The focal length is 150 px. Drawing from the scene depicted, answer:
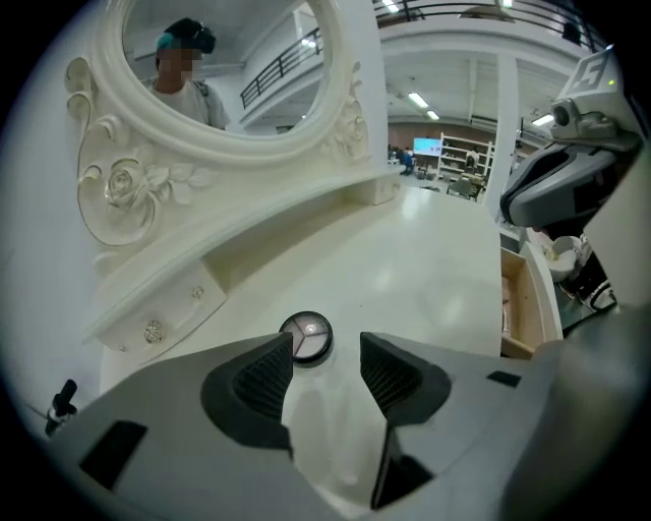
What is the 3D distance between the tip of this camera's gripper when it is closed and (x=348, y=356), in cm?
4.3

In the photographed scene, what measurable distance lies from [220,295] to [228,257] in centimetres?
11.0

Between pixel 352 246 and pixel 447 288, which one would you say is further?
pixel 352 246

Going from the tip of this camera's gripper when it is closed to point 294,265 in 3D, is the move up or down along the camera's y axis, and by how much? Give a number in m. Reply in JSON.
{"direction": "up", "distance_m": 0.041}

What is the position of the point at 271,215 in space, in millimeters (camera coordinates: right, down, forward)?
(-72, -54, 186)

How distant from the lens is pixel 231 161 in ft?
0.660

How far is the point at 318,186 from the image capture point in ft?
0.778

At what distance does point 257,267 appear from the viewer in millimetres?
239

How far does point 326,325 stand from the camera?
0.446 ft

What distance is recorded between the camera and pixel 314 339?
124 millimetres

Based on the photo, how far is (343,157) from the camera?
0.385 m

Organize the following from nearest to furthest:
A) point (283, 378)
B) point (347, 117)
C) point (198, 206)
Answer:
point (283, 378) < point (198, 206) < point (347, 117)

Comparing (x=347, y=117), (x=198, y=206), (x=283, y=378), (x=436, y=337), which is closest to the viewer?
(x=283, y=378)

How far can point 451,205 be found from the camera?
37.7cm

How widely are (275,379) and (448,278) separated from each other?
9.09 inches

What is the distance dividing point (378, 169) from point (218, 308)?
1.516ft

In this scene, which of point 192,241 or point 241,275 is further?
point 241,275

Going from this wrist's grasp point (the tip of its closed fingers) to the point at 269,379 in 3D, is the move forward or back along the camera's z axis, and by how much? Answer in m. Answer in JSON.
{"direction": "back", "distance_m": 0.034}

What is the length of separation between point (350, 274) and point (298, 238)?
0.452ft

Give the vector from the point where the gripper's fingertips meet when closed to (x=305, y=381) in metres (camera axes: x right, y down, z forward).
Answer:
(-0.027, 0.055, 0.002)

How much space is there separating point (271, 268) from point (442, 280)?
253 millimetres

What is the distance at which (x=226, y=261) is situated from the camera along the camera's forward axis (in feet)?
0.839

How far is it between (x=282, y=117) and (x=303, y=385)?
17.49 inches

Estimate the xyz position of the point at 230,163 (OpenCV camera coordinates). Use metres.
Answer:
(-0.158, -0.154, 0.202)

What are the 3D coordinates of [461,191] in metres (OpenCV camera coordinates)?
(2.677, -1.316, 2.353)

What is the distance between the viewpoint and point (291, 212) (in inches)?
12.90

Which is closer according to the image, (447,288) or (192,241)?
(192,241)
